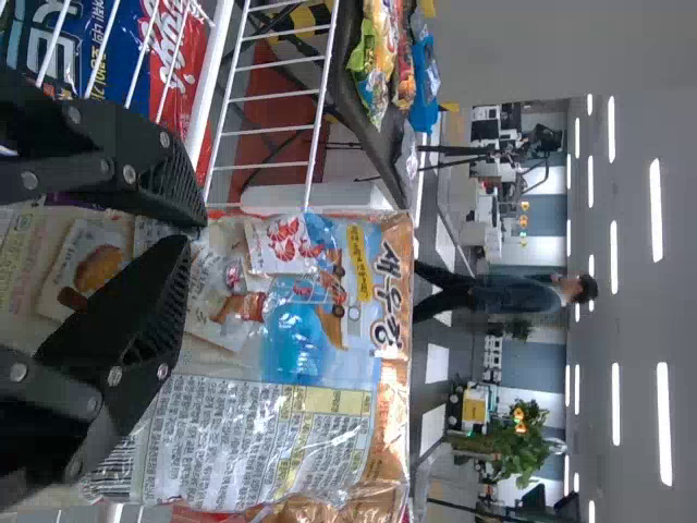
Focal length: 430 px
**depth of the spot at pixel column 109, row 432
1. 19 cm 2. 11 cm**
2

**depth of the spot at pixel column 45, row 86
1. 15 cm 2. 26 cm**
2

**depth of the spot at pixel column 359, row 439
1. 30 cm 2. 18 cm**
2

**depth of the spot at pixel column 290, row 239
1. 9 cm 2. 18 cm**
2

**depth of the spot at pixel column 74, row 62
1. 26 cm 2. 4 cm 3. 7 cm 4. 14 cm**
1

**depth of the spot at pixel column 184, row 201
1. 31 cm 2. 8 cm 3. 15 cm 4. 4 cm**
3

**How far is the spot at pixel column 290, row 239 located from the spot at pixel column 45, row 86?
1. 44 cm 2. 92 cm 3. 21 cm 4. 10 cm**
3

